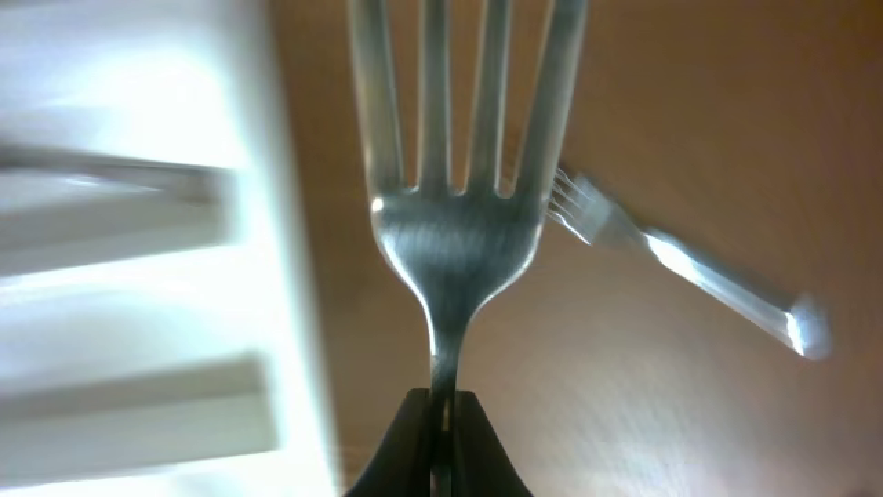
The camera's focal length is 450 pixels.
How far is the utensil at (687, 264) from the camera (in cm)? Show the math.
Actual span ≈ 17.8 cm
Edges: (553, 192), (829, 340)
Apparent span = √((829 − 553)² + (340 − 192)²) = 313 px
Distance = focal length × actual span ÷ apparent span = 450 × 17.8 ÷ 313 = 25.6 cm
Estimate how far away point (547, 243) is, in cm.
25.2
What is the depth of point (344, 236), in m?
0.257
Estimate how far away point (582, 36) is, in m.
0.239
